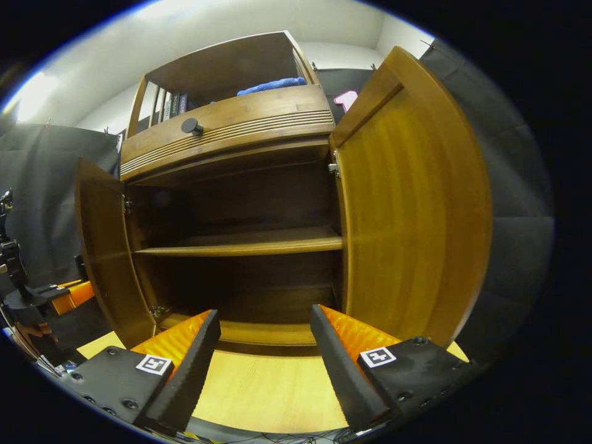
Estimate the true distance between the shoe cabinet near (231, 132) and the blue cloth near (271, 86). Round it. Answer: 16cm.
Estimate the true distance between the spot at (293, 153) and the spot at (312, 277). Round it. Answer: 45cm.
Estimate the true distance between the spot at (169, 101) and the spot at (406, 294). Round it. Answer: 86cm.
Estimate the true distance between the spot at (374, 139) and the spot at (391, 101). Round it. Answer: 5cm.
Depth reading at the spot at (312, 277)? Round it. Answer: 63cm.
In terms of distance to the camera, which is greater: the spot at (406, 294) or the shoe cabinet near (231, 132)? Answer: The shoe cabinet near (231, 132).
